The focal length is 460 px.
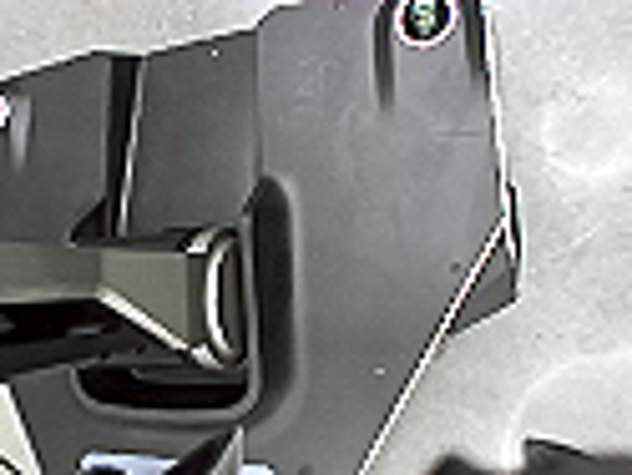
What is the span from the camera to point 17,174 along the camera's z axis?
56.9 centimetres

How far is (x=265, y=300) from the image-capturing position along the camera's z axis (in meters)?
0.42

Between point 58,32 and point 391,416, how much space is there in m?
0.95

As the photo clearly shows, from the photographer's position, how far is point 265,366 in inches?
16.21

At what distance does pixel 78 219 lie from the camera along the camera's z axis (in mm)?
512

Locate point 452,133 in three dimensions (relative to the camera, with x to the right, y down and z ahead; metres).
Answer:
(0.120, -0.092, 0.402)

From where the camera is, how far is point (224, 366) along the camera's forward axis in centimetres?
38.5

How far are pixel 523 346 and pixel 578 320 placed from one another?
0.268 ft

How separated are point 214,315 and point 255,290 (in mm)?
49

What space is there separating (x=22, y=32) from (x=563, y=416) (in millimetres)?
1193

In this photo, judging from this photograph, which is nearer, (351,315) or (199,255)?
(199,255)

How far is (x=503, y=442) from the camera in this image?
650 mm

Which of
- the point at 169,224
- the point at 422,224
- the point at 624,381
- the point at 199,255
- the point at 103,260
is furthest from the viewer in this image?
the point at 624,381

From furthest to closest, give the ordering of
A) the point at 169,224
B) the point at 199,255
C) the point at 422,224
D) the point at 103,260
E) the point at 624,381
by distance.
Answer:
the point at 624,381
the point at 169,224
the point at 422,224
the point at 199,255
the point at 103,260

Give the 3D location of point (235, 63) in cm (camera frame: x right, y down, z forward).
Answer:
(-9.5, -20.6, 53.9)

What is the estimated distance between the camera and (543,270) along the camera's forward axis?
25.22 inches

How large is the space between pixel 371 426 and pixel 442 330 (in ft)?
0.34

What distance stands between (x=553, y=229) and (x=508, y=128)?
0.517ft

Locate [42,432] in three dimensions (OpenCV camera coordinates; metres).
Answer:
(-0.300, 0.214, 0.505)

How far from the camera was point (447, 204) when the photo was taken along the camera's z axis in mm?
395

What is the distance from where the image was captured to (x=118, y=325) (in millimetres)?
319

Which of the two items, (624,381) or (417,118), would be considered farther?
(624,381)
